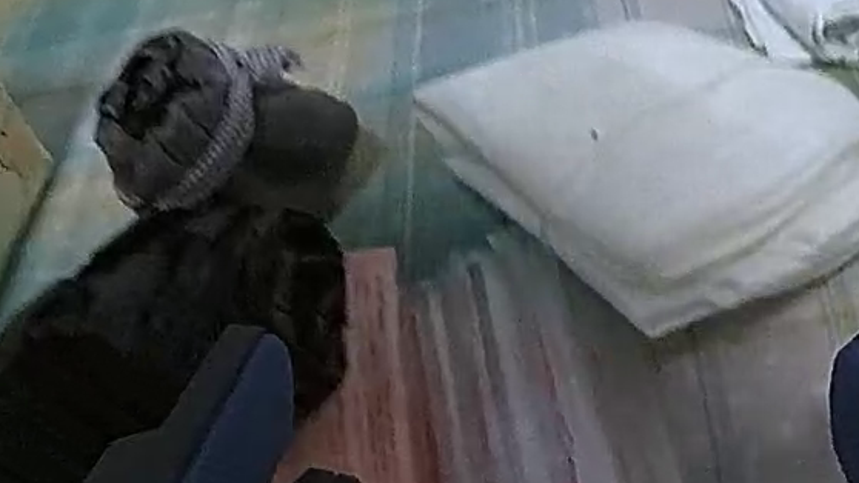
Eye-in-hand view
Operator: Moving the white cloth at column 699, row 177 which way, right or left, would make it more off-centre in the picture? Format: JSON
Robot: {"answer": "right"}
Operator: Viewed in portrait after an anticlockwise quarter-turn, does the dark cloth at column 91, row 363 lie toward the top or bottom? Format: JSON
Robot: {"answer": "bottom"}
